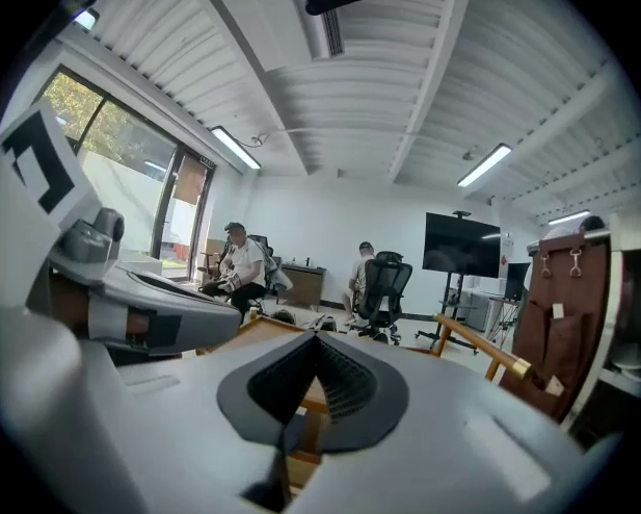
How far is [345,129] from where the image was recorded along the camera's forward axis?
178.2 cm

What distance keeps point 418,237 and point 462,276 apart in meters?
1.286

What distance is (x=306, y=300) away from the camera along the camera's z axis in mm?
2720

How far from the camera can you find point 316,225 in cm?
312.7

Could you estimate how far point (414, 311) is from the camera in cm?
270.7

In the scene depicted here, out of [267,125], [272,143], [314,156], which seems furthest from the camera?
[314,156]

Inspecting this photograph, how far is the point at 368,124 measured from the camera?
5.932ft

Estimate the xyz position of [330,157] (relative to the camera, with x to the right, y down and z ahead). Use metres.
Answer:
(0.209, -1.945, 2.755)

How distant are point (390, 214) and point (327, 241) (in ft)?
4.482

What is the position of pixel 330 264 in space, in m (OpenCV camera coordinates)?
(0.201, 0.151, 3.024)

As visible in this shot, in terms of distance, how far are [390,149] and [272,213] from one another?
2638 millimetres

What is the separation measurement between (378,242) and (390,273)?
144.1cm

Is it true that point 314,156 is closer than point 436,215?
No

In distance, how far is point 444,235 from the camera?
1.662 meters

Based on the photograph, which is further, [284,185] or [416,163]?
[284,185]

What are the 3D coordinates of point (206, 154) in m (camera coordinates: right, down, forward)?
(-2.274, -2.038, 2.351)

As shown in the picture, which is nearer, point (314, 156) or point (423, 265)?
point (423, 265)

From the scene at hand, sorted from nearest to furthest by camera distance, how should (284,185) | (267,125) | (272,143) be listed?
(267,125), (272,143), (284,185)

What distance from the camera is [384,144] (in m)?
2.140

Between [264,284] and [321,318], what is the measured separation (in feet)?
2.580

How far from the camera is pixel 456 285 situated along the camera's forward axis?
248.6cm

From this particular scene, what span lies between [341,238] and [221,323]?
3.003 metres

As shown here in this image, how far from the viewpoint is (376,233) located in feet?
9.629
